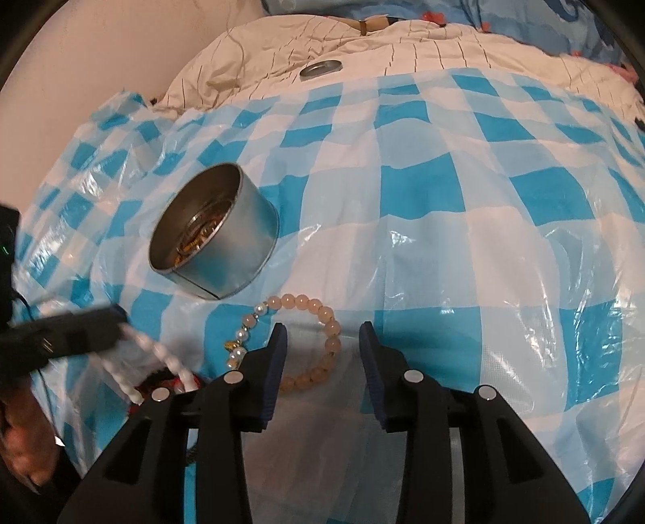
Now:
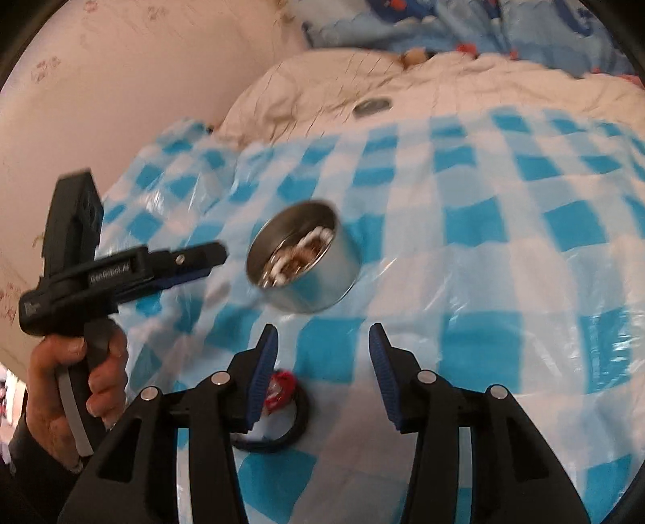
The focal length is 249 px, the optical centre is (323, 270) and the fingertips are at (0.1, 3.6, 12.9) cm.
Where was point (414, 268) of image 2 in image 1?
[338, 241]
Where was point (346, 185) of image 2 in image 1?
[272, 147]
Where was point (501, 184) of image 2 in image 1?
[457, 141]
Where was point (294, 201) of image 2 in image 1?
[209, 166]
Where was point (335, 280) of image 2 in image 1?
[243, 257]
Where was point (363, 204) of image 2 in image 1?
[285, 165]
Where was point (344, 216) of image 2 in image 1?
[261, 180]
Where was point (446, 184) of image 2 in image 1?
[389, 140]
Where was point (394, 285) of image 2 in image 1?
[313, 263]
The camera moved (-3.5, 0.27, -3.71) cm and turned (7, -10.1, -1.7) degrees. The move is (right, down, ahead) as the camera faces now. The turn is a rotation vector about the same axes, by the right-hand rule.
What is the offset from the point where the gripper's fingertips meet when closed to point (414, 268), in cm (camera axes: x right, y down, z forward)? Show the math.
Same point in image 1: (338, 241)
Lens distortion: too large to triangulate
Depth by eye ≈ 18.4 cm
Right of the camera ≈ 7.0 cm
Down from the camera ≈ -0.2 cm
Offset = (right, down, depth) - fingertips = (7.0, -0.2, 18.4) - (0.1, 3.6, 12.9) = (6.9, -3.8, 5.5) cm
Is that point where the fingertips would close? no
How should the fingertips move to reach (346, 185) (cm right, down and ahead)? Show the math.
Same point in image 1: (272, 147)
Lens distortion: too large to triangulate
Depth by eye ≈ 31.1 cm
Right of the camera ≈ 2.9 cm
Down from the camera ≈ -11.1 cm
Offset = (right, down, depth) - fingertips = (2.9, -11.1, 31.1) - (0.1, 3.6, 12.9) = (2.8, -14.7, 18.2) cm
Is that point where the fingertips would close? no
